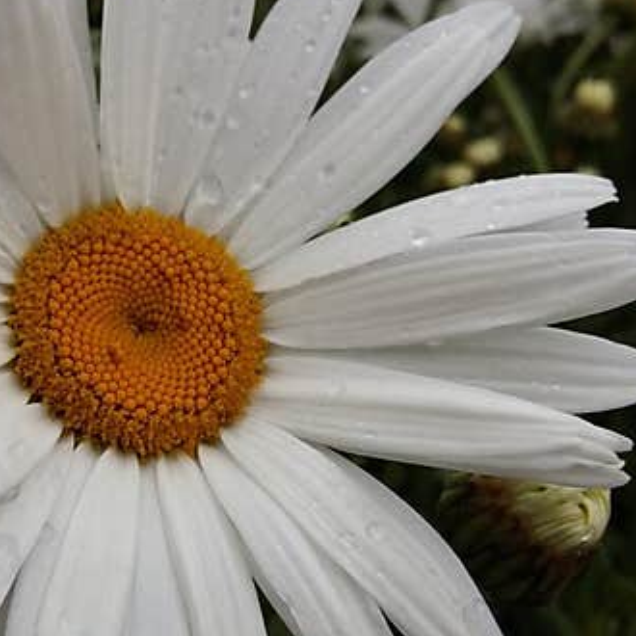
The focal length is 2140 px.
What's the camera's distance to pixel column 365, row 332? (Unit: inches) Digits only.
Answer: 8.8
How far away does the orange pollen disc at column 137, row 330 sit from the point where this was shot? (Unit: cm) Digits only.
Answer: 22.6
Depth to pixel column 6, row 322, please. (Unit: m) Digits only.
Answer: 0.227
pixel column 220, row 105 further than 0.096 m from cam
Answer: Yes.
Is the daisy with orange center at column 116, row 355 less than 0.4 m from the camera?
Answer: Yes.
